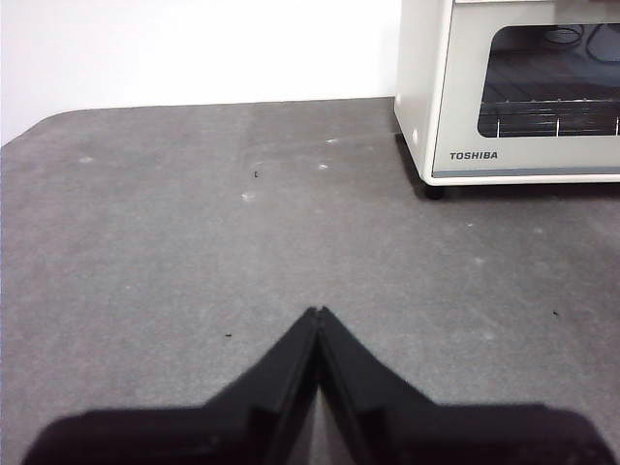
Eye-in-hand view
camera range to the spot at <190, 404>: 245 millimeters.
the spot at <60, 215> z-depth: 423 millimeters.
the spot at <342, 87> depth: 696 millimeters.
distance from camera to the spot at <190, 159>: 526 millimeters.
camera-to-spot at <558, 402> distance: 238 millimeters.
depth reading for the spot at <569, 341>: 273 millimeters.
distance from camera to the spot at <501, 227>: 383 millimeters.
